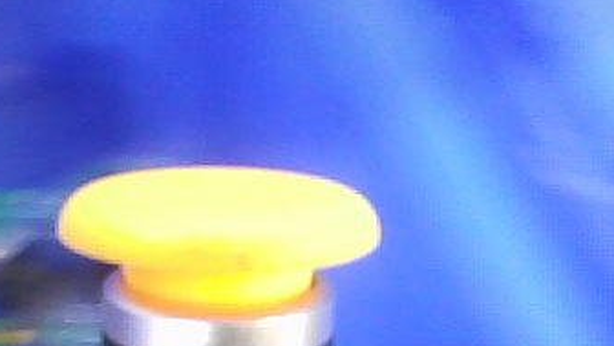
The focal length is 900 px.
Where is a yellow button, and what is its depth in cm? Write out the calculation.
Pixel: (205, 238)
Edges: (63, 240), (377, 240)
Size in the image = 377 − 63 = 314 px
Physical size ≈ 3.8 cm
Distance = focal length × physical size ÷ size in the image = 900 × 3.8 ÷ 314 = 10.9 cm
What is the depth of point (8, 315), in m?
0.328
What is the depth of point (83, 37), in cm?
31.3
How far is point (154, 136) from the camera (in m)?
0.313
